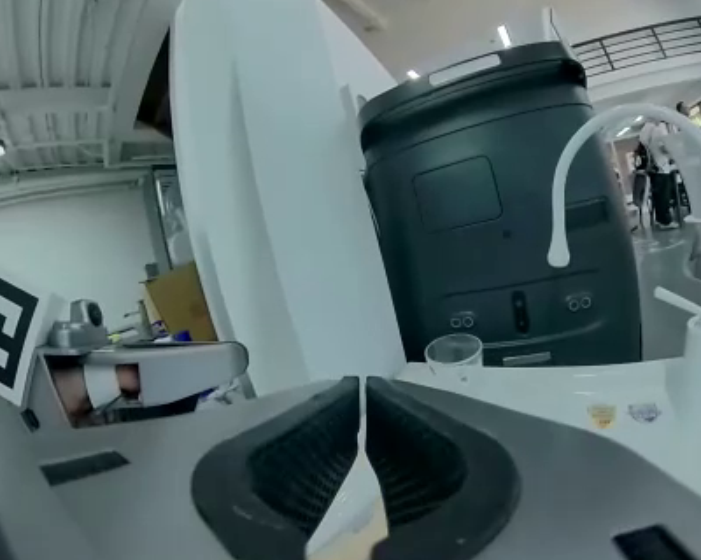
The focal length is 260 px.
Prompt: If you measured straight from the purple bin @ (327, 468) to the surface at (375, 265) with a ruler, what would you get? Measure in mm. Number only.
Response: No purple bin in view.

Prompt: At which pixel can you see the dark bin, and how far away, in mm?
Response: (498, 219), 436 millimetres

